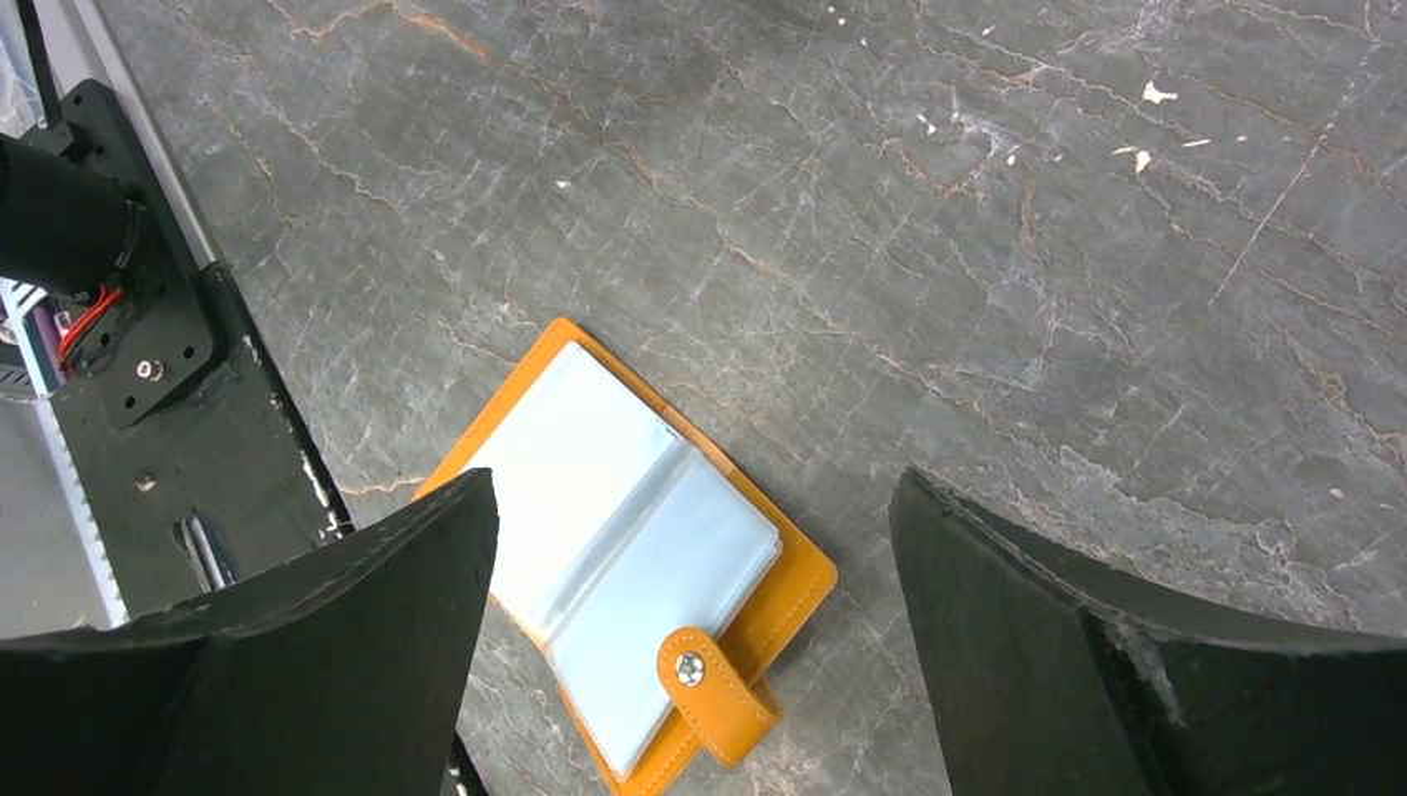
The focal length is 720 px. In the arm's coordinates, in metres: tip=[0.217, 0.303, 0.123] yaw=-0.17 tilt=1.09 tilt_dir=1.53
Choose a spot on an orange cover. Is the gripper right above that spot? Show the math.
Orange cover: at (793, 587)
Where the gripper would land: (766, 501)
Offset right in the image: about 0.011 m
Offset up in the image: about -0.027 m
Image right, in the arm's axes = (cos(yaw), sin(yaw)) = (cos(-0.17), sin(-0.17)) = (0.986, -0.169)
Image up, in the arm's axes = (-sin(yaw), cos(yaw)) = (0.169, 0.986)
Move = offset right * image right + offset up * image up = 0.011 * (0.986, -0.169) + (-0.027) * (0.169, 0.986) = (0.006, -0.028) m
Target = tip + move = (0.217, 0.303) + (0.006, -0.028) = (0.223, 0.275) m
Distance to move = sqrt(0.006^2 + (-0.028)^2) = 0.029 m
Lined up (within 0.02 m)? 0.029 >= 0.02, so no
